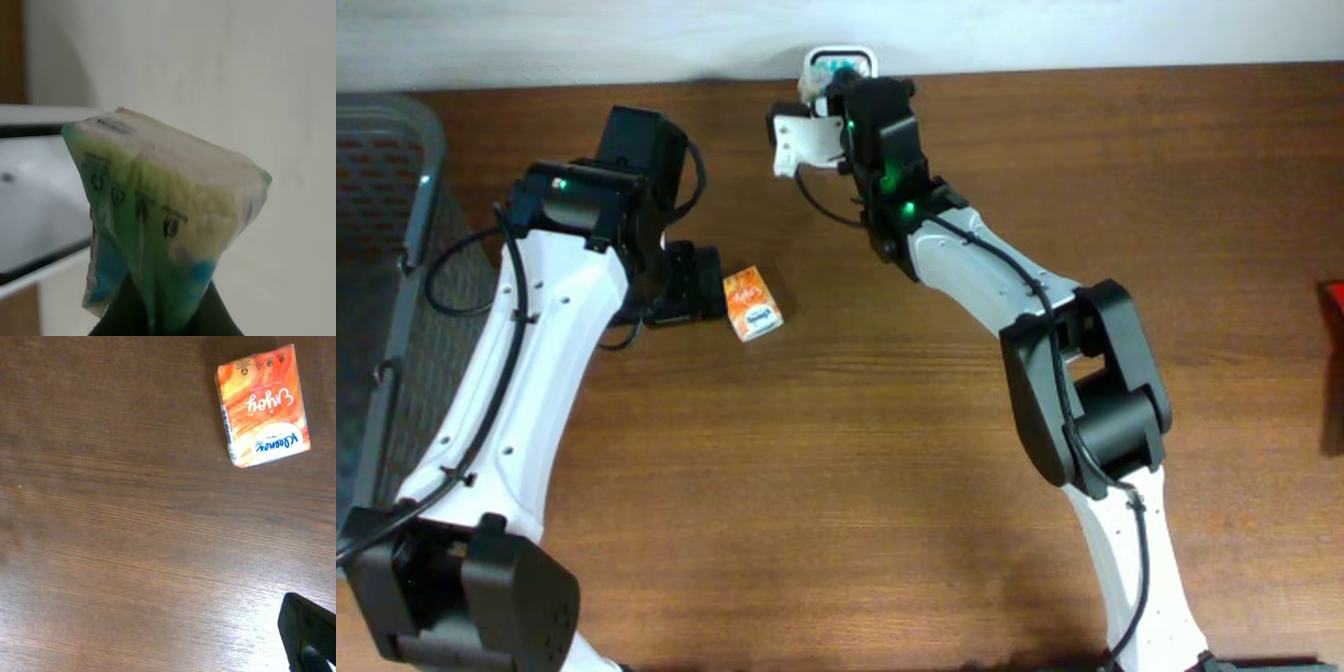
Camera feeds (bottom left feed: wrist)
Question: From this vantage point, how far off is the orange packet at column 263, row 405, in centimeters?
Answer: Estimated at 21.4 cm.

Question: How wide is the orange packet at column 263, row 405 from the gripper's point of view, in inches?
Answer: I'd estimate 2.2 in.

